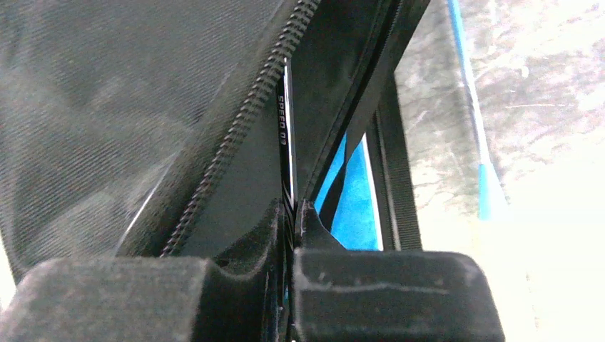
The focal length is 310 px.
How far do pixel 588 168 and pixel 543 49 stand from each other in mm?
102

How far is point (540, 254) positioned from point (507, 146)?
0.305ft

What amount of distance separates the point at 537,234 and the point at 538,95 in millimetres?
114

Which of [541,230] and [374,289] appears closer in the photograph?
[374,289]

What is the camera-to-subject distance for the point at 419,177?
0.889 feet

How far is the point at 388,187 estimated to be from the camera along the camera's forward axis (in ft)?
0.894

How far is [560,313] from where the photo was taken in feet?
0.825

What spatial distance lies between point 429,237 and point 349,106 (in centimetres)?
14.6

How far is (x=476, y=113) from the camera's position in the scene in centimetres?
26.0

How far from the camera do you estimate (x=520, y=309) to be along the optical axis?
0.844 ft

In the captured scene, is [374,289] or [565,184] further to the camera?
[565,184]

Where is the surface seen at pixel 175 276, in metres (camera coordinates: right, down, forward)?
(-0.014, 0.011, 0.032)

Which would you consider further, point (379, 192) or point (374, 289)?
point (379, 192)

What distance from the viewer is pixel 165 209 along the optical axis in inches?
4.11

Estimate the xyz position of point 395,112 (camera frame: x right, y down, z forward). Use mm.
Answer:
(77, -50, 271)

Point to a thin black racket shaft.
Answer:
(284,129)

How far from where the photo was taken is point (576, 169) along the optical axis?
0.246 meters

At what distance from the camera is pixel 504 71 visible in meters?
0.255
